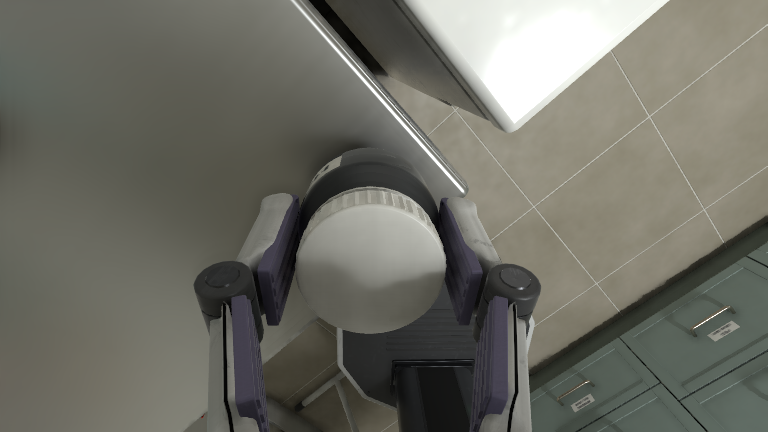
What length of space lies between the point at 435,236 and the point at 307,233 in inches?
1.52

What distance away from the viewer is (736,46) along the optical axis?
0.98m

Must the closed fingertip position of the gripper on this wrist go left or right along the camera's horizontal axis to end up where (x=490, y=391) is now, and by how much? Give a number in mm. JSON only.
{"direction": "right", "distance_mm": 27}

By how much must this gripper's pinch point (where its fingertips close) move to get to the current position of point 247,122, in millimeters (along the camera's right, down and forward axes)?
(-60, -54, 36)

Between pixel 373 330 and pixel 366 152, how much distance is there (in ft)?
0.22

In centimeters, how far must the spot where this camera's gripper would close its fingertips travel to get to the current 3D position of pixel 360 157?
3.1

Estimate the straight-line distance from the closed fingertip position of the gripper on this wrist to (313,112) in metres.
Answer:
0.07

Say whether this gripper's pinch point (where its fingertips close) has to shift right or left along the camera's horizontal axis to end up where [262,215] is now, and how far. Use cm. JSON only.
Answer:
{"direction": "left", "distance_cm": 3.7}

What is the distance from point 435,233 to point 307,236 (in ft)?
0.13

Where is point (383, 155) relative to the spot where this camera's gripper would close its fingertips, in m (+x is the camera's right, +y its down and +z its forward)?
(0.005, -0.033, 0.006)

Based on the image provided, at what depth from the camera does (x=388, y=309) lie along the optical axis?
4.62 inches

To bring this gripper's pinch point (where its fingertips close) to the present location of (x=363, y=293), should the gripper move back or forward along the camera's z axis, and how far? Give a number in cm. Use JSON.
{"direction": "back", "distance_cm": 2.2}

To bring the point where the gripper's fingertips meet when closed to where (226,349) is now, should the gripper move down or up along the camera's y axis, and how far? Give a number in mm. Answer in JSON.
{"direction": "down", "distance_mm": 21}

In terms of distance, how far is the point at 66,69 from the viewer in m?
0.16

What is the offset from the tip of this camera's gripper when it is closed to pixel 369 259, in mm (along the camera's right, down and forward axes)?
(1, 5, -26)

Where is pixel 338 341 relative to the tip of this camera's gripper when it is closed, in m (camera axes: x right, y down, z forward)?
(-0.120, 0.336, 0.848)

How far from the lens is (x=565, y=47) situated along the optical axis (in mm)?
167

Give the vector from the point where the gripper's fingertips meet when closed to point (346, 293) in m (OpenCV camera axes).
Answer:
(-0.007, 0.016, -0.022)

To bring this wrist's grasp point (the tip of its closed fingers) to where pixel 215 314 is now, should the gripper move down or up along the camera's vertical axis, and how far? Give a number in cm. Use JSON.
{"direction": "down", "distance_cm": 1.7}

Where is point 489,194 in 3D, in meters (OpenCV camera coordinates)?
(0.327, -0.067, 1.108)
